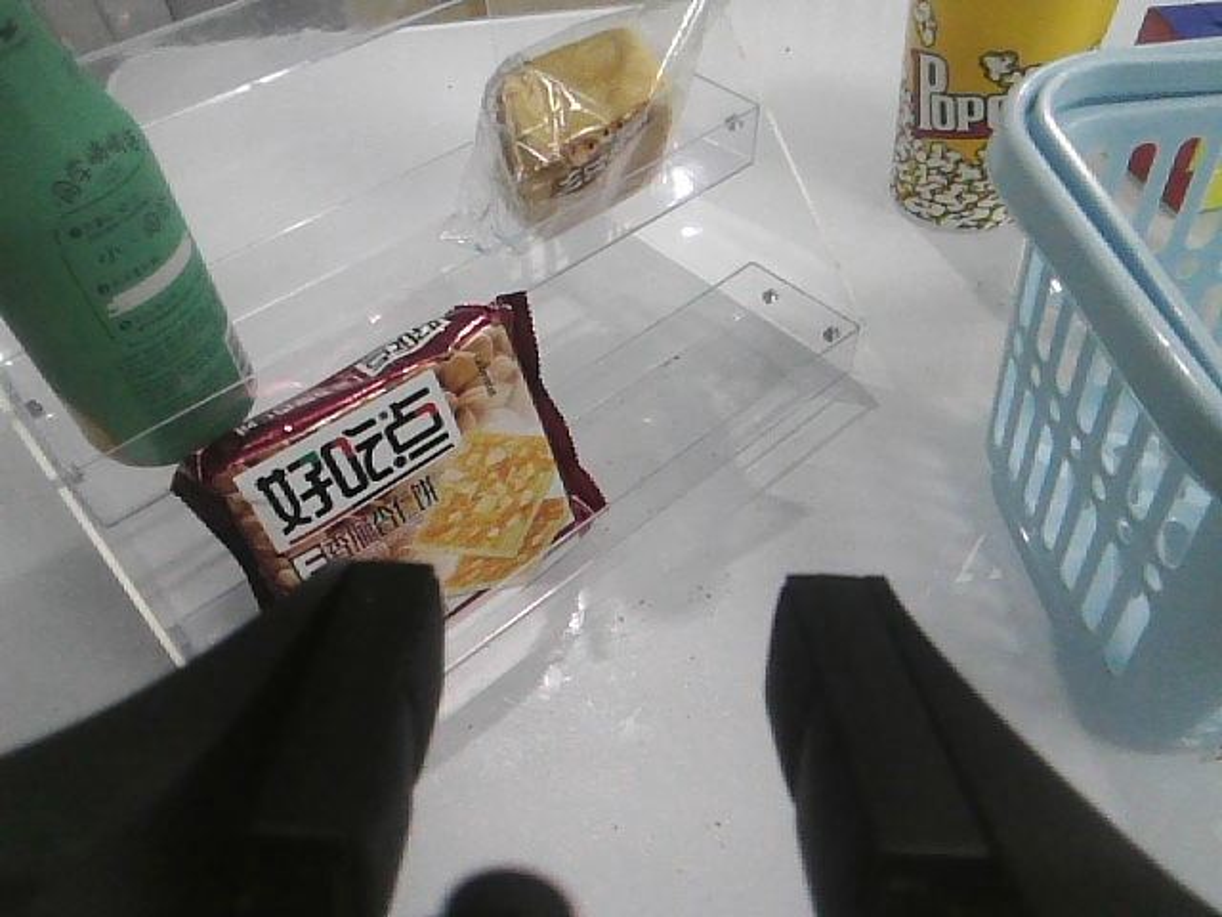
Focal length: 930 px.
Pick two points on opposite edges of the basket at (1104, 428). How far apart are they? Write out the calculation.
Actual size: about 25.7 cm
Edge pixels: (1104, 52), (1104, 732)
Size in the image = 732 - 52 = 680 px
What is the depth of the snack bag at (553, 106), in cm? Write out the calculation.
Actual size: about 8.2 cm
Edge pixels: (488, 82), (664, 149)
Size in the image = sqrt((664 - 488)^2 + (149 - 82)^2) = 188 px
Distance from the camera = focal length * actual size / size in the image = 930 * 8.2 / 188 = 40.6 cm
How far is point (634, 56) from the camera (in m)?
0.397
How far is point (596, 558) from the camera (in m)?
0.432
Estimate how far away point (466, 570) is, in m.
0.386
